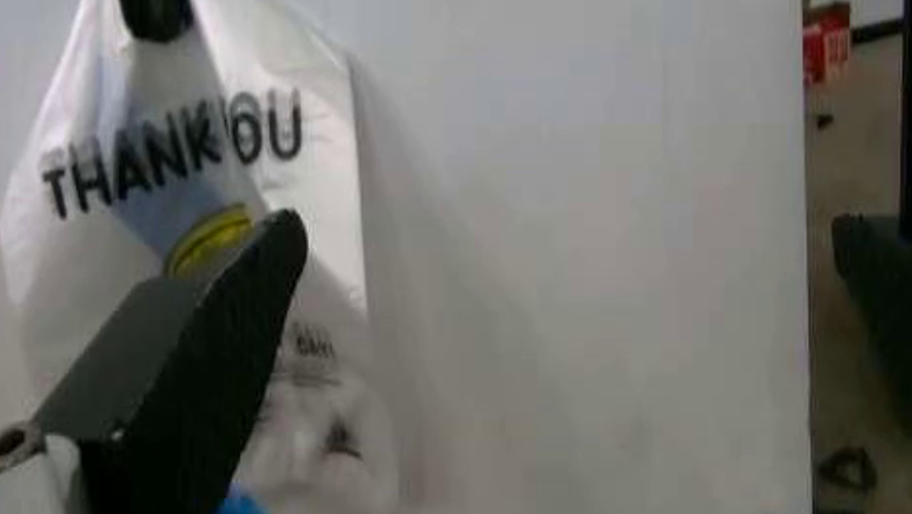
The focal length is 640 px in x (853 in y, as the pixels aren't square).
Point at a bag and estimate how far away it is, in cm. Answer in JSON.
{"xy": [161, 147], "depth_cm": 49.9}
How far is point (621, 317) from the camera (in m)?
0.575
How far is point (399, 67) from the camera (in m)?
0.519
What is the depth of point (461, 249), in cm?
55.4
